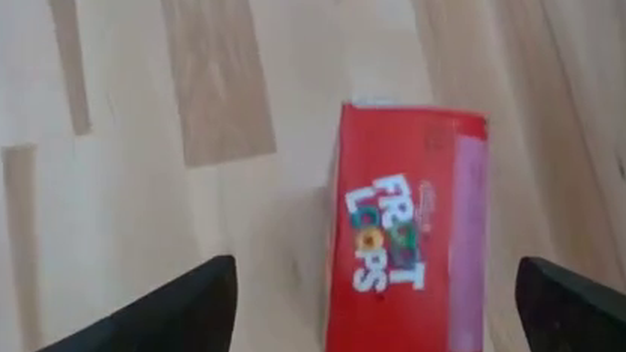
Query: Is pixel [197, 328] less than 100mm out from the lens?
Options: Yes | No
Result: Yes
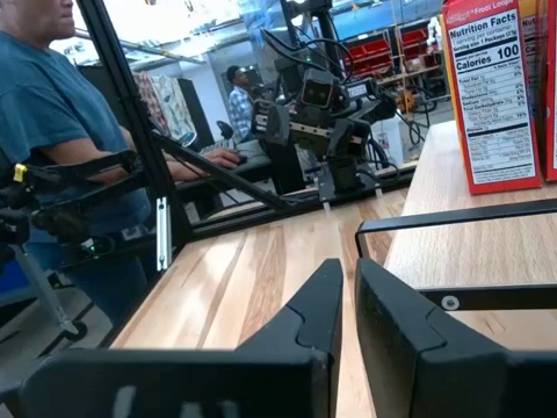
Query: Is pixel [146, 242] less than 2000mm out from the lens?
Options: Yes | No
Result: Yes
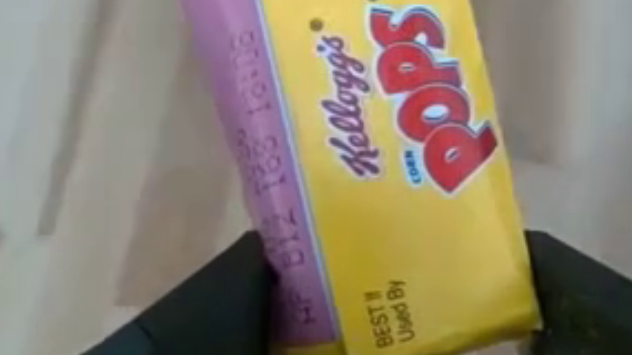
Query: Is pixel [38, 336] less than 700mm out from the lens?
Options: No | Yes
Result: Yes
